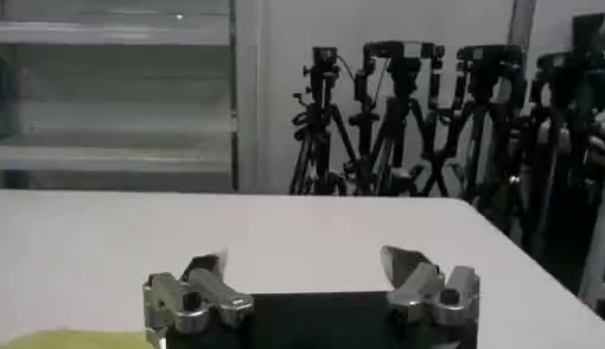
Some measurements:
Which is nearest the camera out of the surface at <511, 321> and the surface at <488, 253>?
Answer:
the surface at <511, 321>
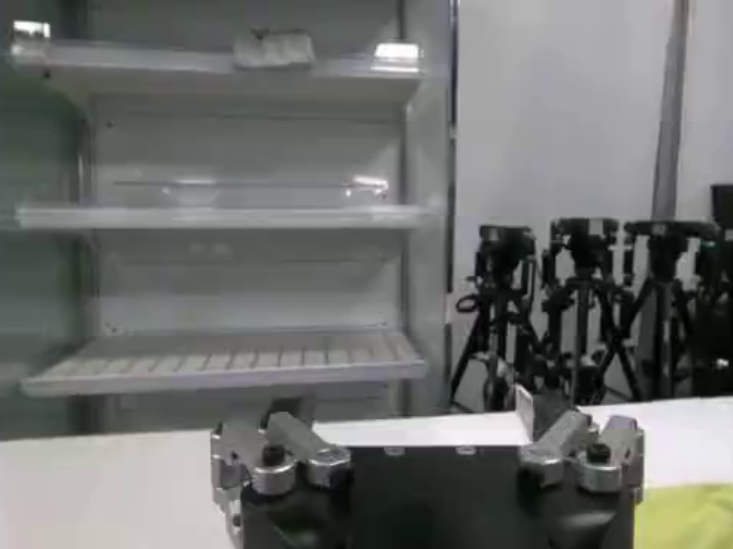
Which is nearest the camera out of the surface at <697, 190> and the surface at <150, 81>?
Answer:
the surface at <150, 81>
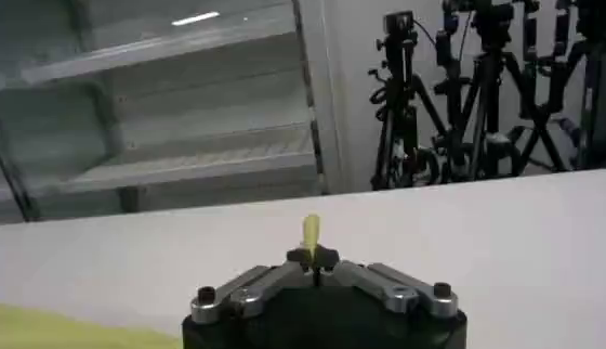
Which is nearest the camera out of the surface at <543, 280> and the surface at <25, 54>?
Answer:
the surface at <543, 280>
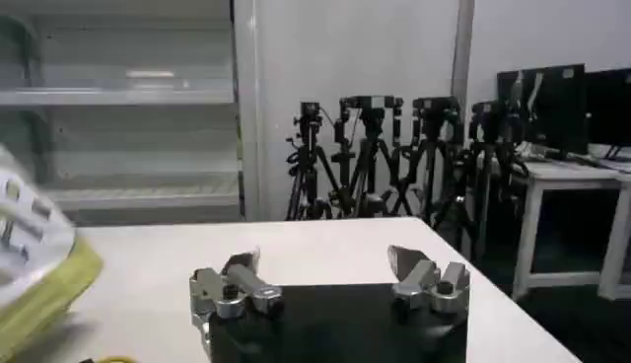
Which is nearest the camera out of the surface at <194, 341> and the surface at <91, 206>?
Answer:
the surface at <194, 341>
